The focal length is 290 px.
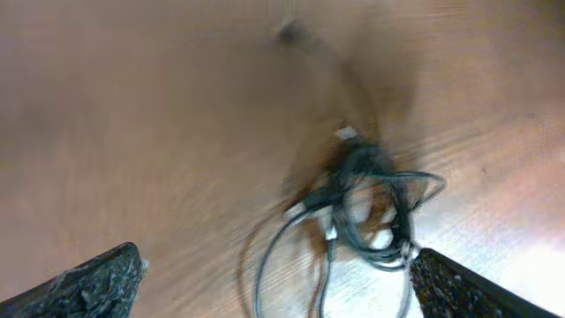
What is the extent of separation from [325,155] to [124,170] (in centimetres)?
15.8

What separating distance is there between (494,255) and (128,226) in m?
0.400

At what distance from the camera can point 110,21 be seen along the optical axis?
0.194 metres

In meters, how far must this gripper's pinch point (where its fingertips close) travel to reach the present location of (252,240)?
0.124

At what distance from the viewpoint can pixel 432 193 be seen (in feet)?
1.026

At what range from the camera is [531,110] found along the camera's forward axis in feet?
1.475

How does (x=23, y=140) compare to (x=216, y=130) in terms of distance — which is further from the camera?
(x=216, y=130)

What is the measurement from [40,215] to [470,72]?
1.572 ft

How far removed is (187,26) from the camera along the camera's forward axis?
21.8cm

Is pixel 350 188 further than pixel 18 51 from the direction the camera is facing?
Yes

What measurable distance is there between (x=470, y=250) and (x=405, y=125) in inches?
6.45

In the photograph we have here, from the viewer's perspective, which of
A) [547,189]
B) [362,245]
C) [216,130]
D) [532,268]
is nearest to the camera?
[216,130]

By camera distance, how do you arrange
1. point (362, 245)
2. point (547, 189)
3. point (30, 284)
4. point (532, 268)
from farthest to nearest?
point (547, 189) > point (532, 268) > point (362, 245) > point (30, 284)

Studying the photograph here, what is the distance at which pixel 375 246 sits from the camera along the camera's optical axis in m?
0.265

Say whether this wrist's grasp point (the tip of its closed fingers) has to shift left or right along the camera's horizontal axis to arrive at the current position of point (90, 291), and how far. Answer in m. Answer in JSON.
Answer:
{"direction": "left", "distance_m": 0.046}

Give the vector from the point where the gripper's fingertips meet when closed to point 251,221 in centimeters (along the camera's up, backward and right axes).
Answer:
(-1.3, -12.1, -2.3)

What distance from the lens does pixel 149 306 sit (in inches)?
7.00

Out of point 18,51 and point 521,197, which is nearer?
point 18,51

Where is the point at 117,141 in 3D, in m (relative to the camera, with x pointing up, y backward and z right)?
(0.012, -0.185, -0.107)

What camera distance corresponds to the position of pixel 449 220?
0.319 m

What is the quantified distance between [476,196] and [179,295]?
34.7 centimetres

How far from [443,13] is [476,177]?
0.728 ft

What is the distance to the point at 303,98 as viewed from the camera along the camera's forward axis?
256 mm

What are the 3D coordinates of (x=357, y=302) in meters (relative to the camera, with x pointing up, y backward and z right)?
(-0.124, -0.247, 0.065)

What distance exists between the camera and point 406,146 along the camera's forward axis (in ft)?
1.003

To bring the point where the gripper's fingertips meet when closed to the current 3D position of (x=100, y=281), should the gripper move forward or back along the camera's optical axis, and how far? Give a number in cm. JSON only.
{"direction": "back", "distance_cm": 2.2}

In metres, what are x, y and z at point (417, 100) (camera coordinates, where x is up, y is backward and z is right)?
(0.068, -0.326, 0.153)
